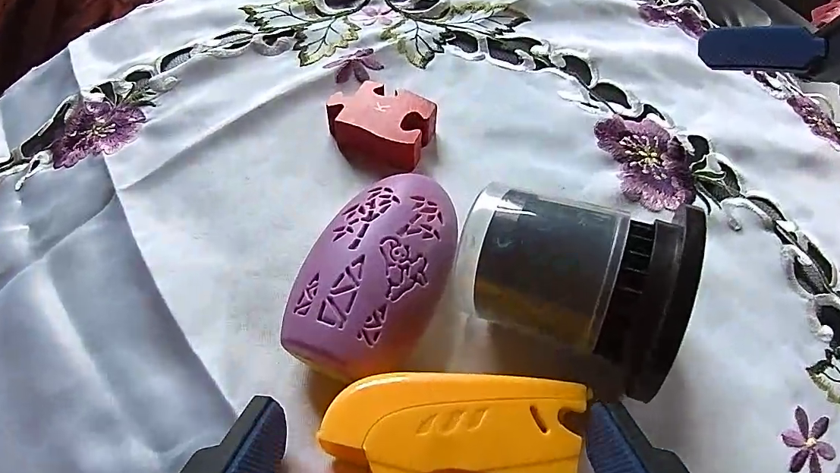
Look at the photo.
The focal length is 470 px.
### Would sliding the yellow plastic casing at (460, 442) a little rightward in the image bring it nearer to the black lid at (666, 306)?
yes

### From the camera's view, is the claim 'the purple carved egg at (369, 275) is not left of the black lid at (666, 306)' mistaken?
yes

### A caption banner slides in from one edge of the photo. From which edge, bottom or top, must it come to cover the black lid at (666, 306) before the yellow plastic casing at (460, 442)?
top

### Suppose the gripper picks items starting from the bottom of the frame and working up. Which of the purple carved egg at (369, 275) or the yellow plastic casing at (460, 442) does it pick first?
the yellow plastic casing

